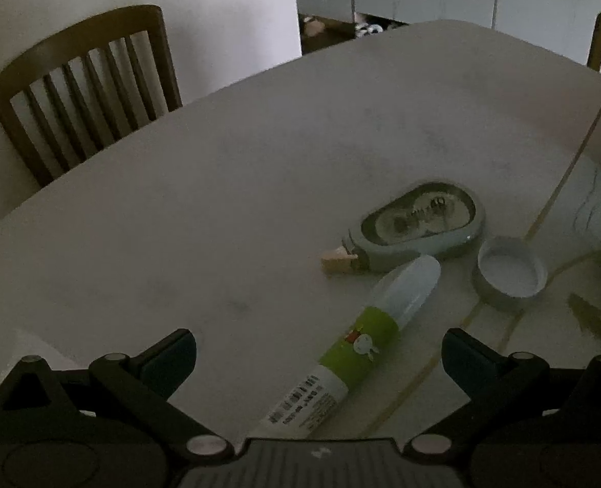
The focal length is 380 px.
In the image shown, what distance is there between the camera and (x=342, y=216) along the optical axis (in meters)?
0.22

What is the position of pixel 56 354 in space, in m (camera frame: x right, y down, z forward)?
(-0.136, 0.061, 0.175)

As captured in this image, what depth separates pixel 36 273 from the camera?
216 millimetres

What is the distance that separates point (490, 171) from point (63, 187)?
0.33m

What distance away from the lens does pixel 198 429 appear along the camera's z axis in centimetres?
6.6

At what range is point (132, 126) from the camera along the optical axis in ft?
2.89

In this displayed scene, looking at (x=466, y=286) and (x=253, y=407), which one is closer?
(x=253, y=407)

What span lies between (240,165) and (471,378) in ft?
0.68

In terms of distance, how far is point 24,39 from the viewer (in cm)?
60.0

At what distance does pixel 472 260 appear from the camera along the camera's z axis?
7.57 inches

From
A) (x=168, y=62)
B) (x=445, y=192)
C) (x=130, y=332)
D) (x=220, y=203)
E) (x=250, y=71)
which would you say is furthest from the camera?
(x=250, y=71)

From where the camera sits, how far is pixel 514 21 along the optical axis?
1.50 metres

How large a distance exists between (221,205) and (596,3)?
1.98 meters

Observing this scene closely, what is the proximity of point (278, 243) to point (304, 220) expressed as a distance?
2.2 centimetres

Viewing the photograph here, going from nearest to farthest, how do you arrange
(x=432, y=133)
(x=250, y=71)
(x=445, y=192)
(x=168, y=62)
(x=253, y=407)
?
(x=253, y=407)
(x=445, y=192)
(x=432, y=133)
(x=168, y=62)
(x=250, y=71)

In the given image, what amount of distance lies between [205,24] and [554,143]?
97.2 cm

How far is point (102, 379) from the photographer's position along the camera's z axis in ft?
0.27

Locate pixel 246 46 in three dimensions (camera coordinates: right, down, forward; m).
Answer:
(-0.171, -0.602, 1.055)

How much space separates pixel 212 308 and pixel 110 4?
2.950 ft

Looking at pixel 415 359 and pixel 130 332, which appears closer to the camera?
pixel 415 359

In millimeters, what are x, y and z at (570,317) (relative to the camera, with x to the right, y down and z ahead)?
(141, 39, 161)

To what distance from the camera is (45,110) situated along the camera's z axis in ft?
2.38

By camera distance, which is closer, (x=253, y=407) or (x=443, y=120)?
(x=253, y=407)
